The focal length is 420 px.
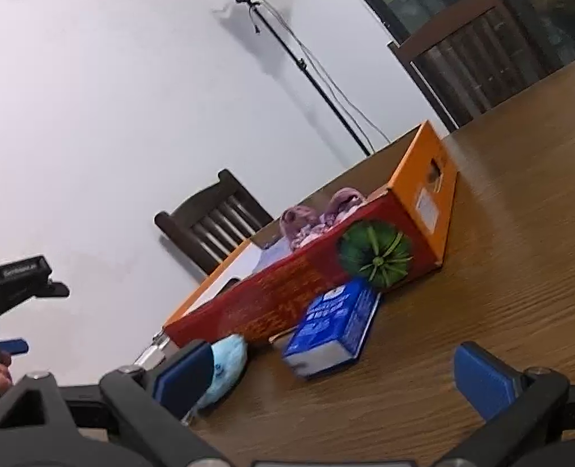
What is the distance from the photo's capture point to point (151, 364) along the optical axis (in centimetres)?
67.5

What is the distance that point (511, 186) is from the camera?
31.9 cm

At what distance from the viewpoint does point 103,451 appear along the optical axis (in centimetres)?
5.9

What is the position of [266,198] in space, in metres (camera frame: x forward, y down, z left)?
(1.587, -0.133, 0.079)

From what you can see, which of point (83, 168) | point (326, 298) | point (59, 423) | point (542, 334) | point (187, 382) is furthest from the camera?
point (83, 168)

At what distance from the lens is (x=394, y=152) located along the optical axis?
1.627 feet

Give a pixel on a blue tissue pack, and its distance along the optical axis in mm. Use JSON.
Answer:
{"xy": [334, 329], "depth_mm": 272}

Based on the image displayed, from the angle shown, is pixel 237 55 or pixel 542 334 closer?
pixel 542 334

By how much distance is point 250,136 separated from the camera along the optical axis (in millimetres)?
1690

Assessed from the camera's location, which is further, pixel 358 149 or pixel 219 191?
pixel 358 149

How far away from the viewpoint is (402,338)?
9.90 inches

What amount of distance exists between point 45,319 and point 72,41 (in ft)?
3.088

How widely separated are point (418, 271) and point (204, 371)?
21.5cm

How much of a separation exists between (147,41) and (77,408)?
1.699 metres

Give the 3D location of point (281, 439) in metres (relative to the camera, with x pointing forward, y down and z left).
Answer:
(0.246, 0.131, 0.006)

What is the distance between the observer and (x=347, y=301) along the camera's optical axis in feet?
0.969

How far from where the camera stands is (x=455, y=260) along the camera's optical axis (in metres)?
0.287

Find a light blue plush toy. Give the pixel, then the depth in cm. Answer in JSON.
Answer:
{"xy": [227, 366], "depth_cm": 36.4}

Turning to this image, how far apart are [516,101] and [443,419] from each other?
523mm
